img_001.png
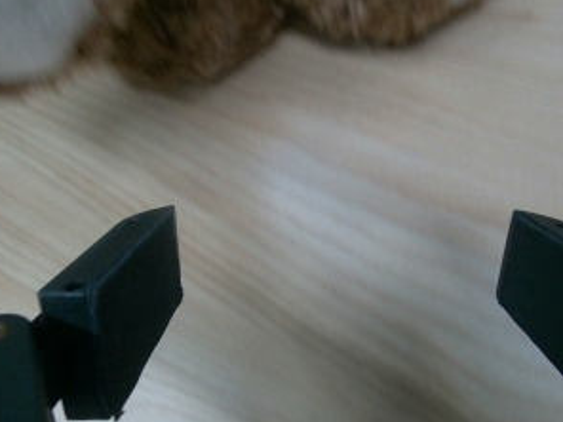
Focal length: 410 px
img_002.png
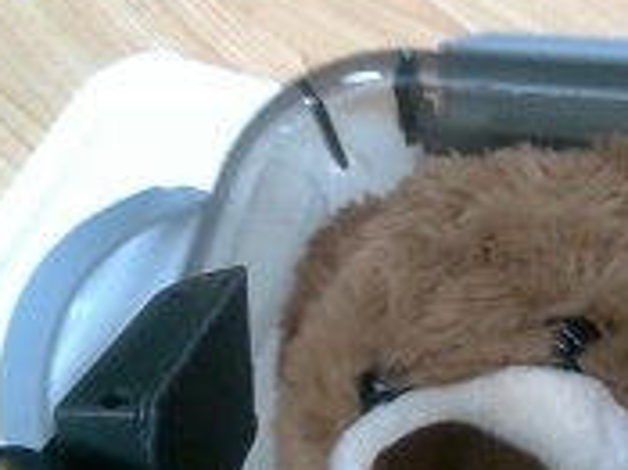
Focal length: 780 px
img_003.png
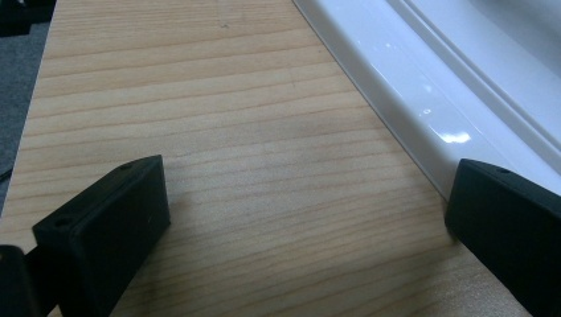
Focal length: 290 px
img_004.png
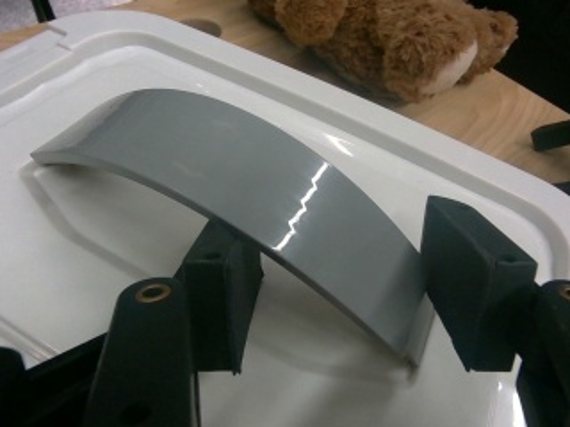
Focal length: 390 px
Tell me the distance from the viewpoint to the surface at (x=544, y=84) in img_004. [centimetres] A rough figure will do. about 95cm
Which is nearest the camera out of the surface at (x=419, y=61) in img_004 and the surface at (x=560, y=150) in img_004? the surface at (x=419, y=61) in img_004
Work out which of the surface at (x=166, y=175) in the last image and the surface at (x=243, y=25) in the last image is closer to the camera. the surface at (x=166, y=175) in the last image
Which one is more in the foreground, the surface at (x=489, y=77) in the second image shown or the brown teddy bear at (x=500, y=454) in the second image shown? the brown teddy bear at (x=500, y=454) in the second image shown
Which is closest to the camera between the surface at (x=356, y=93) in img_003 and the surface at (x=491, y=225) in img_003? the surface at (x=491, y=225) in img_003
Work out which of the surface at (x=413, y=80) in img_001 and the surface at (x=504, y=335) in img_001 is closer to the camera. the surface at (x=504, y=335) in img_001
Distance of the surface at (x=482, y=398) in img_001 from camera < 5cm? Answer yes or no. no
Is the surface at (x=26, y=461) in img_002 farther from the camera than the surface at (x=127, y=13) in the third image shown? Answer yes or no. no
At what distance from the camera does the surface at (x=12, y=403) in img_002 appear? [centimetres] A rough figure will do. about 28cm
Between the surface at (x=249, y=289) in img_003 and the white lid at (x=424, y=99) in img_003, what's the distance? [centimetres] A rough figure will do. about 9cm
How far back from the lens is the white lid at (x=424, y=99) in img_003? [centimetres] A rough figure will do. about 10cm
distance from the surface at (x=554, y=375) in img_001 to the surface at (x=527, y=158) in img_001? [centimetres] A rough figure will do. about 8cm
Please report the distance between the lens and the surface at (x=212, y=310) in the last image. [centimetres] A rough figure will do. about 7cm
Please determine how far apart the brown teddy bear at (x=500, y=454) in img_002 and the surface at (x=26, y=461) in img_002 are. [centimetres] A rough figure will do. about 9cm
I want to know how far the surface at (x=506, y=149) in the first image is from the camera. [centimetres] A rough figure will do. about 16cm
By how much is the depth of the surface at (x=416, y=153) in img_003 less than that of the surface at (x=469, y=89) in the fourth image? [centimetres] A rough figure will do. 31cm
